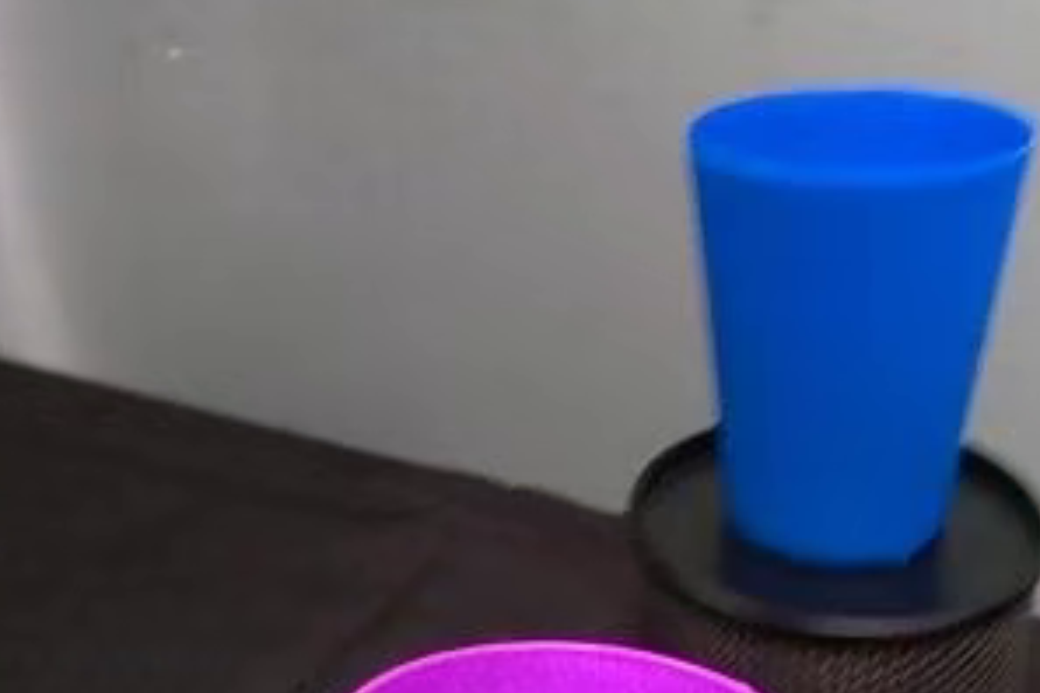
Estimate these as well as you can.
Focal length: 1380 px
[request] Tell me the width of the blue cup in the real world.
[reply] 0.05 meters
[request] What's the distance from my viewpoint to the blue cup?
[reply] 0.23 meters
